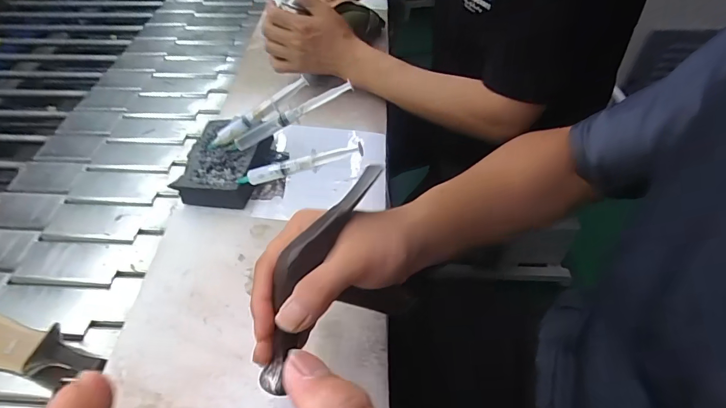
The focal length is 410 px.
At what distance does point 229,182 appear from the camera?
470 millimetres

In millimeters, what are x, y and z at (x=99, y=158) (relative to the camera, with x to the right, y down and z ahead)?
(-407, -71, 629)

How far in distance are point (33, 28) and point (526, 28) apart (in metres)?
1.076

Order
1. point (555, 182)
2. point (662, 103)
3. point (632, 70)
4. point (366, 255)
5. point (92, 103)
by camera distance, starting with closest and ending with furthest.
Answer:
1. point (366, 255)
2. point (662, 103)
3. point (555, 182)
4. point (92, 103)
5. point (632, 70)

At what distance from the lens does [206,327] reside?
0.384m

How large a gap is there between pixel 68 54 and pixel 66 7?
0.297 meters

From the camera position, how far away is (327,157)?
1.421ft

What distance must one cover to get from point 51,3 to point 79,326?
0.996 metres

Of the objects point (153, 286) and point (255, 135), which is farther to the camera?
point (255, 135)

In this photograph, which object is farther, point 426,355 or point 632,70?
point 632,70

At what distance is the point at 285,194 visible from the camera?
1.638 ft

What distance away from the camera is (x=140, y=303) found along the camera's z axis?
405 millimetres

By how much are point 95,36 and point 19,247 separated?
60.6 cm

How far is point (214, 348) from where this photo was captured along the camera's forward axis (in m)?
0.371

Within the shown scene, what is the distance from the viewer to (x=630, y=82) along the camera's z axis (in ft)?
4.221

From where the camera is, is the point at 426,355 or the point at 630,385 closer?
the point at 630,385

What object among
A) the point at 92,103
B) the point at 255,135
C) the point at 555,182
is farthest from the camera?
the point at 92,103

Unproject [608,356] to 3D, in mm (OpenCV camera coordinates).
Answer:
(220, 137, 364)

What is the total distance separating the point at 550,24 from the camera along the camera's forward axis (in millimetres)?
589

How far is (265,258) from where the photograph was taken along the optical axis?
0.284m

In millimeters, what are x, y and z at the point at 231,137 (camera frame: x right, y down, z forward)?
(-163, -82, 504)

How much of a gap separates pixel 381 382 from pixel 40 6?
124.8 cm

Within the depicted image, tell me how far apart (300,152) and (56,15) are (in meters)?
0.879
